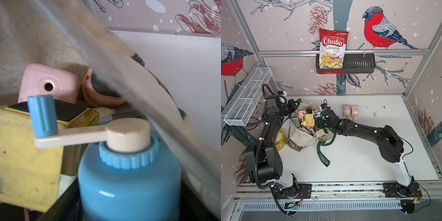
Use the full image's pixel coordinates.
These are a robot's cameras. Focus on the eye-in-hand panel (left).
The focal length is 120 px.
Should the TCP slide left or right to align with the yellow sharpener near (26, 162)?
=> Left.
